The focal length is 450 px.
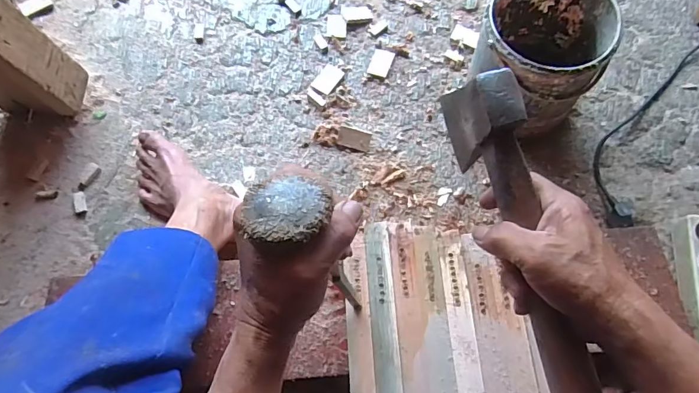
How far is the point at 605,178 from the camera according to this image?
2.342ft

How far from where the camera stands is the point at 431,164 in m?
0.738

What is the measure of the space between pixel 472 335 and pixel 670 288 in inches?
11.24

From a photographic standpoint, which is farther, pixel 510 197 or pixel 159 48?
pixel 159 48

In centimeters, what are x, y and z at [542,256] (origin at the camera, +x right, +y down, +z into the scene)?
(13.2, 4.0, 31.3)

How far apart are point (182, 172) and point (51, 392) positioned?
398mm

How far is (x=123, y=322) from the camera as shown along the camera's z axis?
41.1cm

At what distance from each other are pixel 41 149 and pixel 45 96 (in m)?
0.116

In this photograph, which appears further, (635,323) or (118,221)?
(118,221)

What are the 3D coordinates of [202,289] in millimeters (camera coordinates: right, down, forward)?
(-163, 102, 508)

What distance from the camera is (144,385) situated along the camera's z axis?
0.384 m

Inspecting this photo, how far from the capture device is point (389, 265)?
0.546 meters

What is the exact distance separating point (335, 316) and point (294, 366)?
79 mm

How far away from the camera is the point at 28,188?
0.724 meters

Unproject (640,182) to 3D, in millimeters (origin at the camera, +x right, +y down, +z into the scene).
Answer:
(459, -23, 716)

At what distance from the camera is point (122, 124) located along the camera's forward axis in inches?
30.19

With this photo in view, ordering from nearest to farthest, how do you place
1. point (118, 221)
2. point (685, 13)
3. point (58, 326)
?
point (58, 326) < point (118, 221) < point (685, 13)

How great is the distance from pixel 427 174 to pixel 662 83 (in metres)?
0.439

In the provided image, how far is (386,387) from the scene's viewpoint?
0.499 m

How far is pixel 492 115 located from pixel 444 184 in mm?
388

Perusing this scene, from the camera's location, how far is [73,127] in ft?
2.488

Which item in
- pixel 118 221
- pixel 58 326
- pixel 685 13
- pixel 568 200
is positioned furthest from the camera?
pixel 685 13

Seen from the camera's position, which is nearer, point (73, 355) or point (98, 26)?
point (73, 355)
